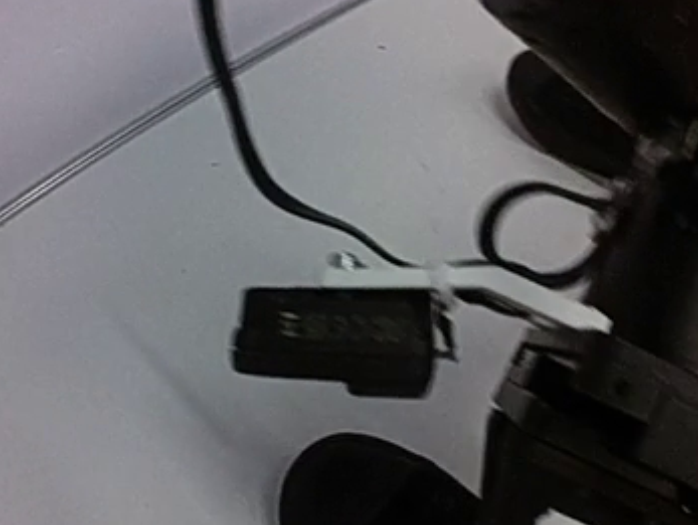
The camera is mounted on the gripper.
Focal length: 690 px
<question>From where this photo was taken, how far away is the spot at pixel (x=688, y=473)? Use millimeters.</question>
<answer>~130 millimeters</answer>
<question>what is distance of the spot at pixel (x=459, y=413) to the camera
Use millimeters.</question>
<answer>~355 millimeters</answer>
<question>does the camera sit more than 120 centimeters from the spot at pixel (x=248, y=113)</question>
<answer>no</answer>
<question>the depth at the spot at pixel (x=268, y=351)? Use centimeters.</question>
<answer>~17.1 centimeters</answer>
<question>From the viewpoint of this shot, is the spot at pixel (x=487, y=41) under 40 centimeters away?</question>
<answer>no</answer>
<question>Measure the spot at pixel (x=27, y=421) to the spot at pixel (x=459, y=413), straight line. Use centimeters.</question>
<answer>~26.1 centimeters</answer>
